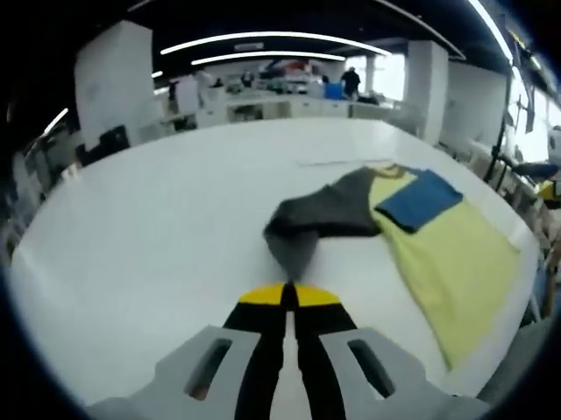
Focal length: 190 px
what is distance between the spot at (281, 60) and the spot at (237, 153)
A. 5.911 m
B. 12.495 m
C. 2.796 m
A.
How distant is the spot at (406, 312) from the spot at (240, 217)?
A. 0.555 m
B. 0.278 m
B.
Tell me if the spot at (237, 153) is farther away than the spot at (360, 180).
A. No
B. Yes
B.
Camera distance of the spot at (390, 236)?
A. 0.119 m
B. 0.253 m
B.
